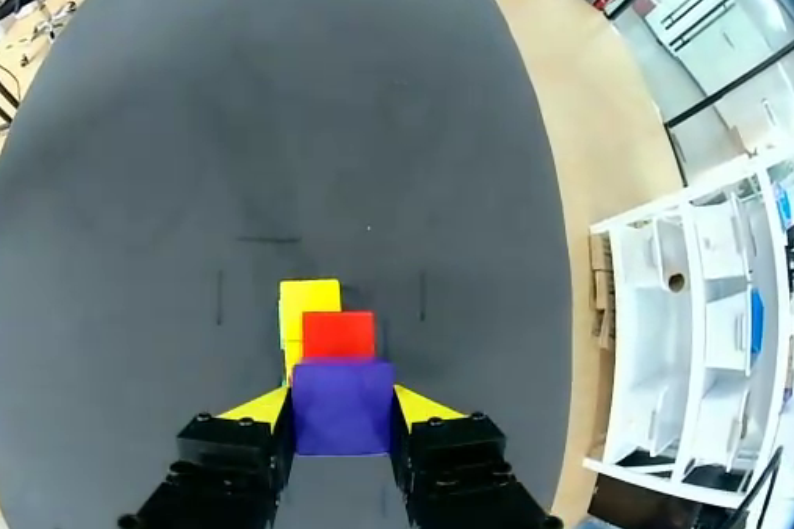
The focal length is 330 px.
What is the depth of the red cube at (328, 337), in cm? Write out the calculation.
Physical size ≈ 3.0 cm
Edge pixels: (301, 337), (375, 337)
Size in the image = 375 - 301 = 74 px
Depth = focal length × physical size / size in the image = 330 × 3.0 / 74 = 13.4 cm
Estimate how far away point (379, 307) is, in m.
0.261
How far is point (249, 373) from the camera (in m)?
0.234
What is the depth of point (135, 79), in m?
0.250
